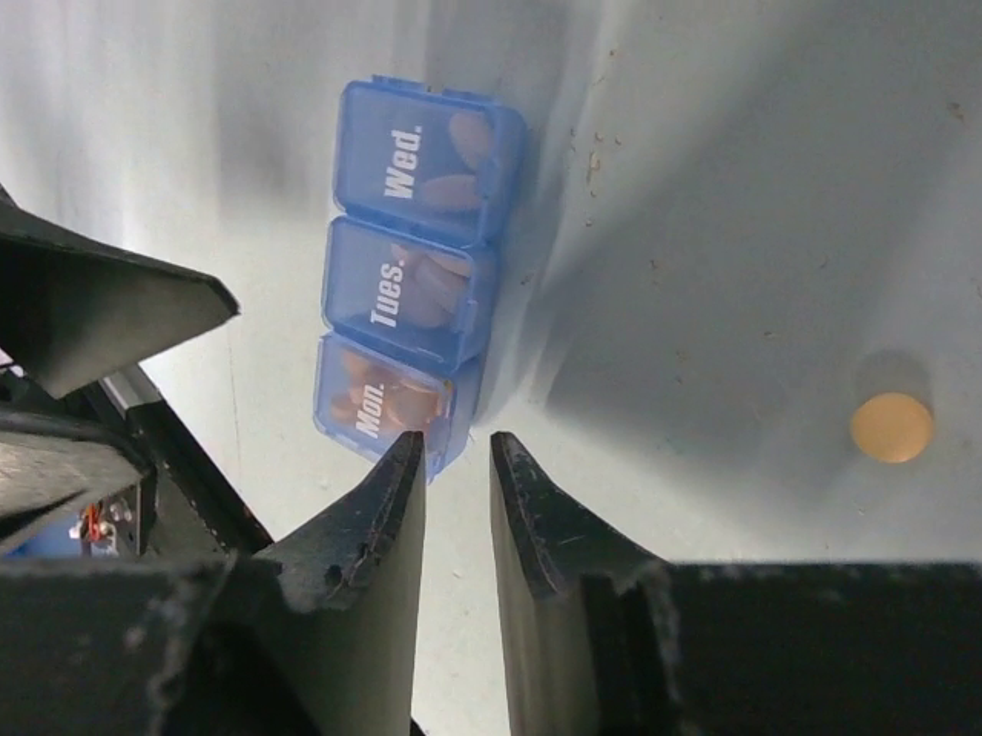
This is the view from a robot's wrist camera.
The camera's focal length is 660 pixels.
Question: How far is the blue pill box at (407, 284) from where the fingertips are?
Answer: 3.8 centimetres

